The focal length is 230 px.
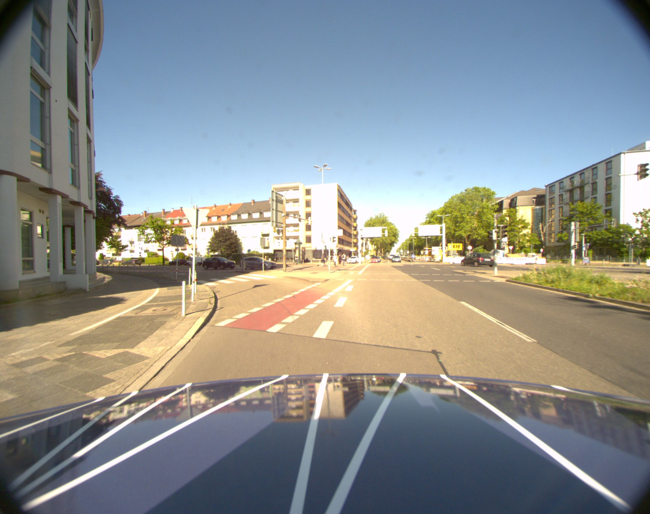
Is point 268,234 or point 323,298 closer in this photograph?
point 323,298

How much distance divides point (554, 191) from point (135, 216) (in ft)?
393

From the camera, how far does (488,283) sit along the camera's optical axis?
12.0 m

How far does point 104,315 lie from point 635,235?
59753 millimetres

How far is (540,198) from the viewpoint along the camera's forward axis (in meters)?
58.5

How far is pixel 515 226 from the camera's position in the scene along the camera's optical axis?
165ft

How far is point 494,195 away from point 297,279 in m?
71.1

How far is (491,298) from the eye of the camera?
8143 millimetres

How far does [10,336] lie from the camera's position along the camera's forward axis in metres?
4.66

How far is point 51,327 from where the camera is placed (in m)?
5.26

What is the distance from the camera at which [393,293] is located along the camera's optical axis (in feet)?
31.3

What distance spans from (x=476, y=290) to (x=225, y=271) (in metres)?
22.5

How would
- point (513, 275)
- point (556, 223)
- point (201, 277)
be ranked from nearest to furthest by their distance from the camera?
point (513, 275)
point (201, 277)
point (556, 223)

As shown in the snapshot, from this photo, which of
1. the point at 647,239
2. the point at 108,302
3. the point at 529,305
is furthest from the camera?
the point at 647,239

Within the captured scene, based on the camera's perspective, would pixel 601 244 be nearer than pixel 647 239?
No

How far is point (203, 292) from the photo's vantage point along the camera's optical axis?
34.2ft

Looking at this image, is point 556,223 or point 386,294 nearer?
point 386,294

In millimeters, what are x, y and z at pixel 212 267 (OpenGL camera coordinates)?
(-13794, -1016, -27710)

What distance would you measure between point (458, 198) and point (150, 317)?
249 ft

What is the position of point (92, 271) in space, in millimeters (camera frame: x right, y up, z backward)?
(-13389, -704, -13065)

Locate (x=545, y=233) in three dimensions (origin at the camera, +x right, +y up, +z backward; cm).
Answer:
(5387, 642, -5604)

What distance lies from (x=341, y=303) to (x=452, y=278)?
34.4 feet

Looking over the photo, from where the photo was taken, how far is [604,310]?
20.5 ft
